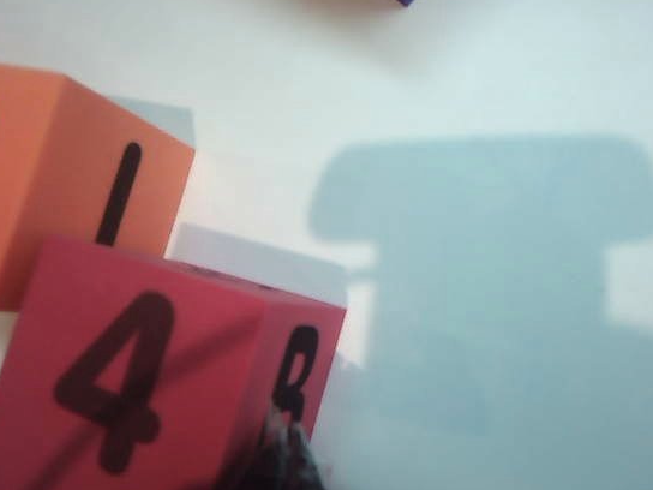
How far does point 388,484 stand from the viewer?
0.429 feet

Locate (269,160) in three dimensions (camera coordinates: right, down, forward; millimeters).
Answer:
(-16, -24, 153)

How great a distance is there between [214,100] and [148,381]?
93mm

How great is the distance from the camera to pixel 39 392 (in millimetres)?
102

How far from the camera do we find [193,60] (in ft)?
0.54

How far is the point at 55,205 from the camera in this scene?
0.12 meters

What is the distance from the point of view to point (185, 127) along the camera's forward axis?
16.3cm

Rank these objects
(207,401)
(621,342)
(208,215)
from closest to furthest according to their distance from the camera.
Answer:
(207,401) < (621,342) < (208,215)

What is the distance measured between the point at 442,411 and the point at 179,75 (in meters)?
0.12

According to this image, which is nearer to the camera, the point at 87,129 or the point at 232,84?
the point at 87,129

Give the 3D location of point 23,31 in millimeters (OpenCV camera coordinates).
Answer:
(-104, -73, 188)

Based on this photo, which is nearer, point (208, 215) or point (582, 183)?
point (582, 183)

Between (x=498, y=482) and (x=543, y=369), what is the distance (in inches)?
1.07

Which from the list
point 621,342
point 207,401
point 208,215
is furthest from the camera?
point 208,215

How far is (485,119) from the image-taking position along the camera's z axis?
0.446ft

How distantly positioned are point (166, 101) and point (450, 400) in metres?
0.12

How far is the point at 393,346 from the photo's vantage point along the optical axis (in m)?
0.14

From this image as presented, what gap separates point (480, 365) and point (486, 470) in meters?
0.02

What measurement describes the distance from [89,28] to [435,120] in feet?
0.39

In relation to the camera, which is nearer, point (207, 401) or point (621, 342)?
point (207, 401)

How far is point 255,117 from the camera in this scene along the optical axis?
0.512 ft

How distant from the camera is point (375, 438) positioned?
0.437 ft

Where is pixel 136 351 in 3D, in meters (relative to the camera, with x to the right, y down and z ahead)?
(-0.033, 0.019, 0.098)
